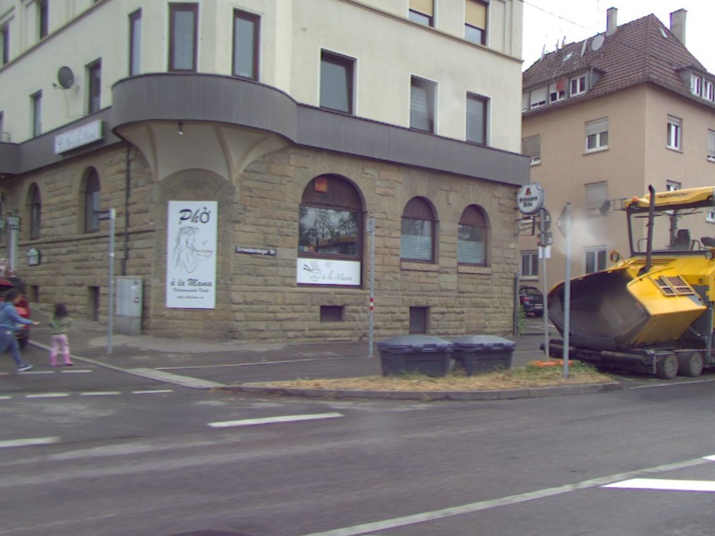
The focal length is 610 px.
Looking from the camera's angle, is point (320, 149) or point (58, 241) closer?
point (320, 149)

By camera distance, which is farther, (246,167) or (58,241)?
(58,241)

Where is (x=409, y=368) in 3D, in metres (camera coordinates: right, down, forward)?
(0.83, 1.53, 9.67)

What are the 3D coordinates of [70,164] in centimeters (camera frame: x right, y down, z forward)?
(-865, -299, 1914)

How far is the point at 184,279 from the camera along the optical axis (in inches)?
610

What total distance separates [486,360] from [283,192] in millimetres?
7991

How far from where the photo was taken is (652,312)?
11.1 m

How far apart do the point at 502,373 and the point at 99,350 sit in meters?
8.30

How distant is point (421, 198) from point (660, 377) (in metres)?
9.75

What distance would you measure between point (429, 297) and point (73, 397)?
1236cm

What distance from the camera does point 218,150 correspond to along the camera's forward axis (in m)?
15.2

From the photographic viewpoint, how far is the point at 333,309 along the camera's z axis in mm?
19357

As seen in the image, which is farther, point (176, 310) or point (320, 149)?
point (320, 149)

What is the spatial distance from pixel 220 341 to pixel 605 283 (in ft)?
29.5

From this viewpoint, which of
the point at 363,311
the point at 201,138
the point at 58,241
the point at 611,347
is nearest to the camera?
the point at 611,347

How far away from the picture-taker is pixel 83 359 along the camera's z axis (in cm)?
1188

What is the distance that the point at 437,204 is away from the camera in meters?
19.2

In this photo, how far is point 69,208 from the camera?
1918 centimetres

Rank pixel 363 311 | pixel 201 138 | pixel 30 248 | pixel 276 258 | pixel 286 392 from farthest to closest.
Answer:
pixel 30 248 → pixel 363 311 → pixel 276 258 → pixel 201 138 → pixel 286 392

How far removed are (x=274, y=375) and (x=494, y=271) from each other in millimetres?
11815

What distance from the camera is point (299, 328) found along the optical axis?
16.4 meters

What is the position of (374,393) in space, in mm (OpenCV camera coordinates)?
(246, 1694, 8582)

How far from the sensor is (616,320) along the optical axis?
526 inches
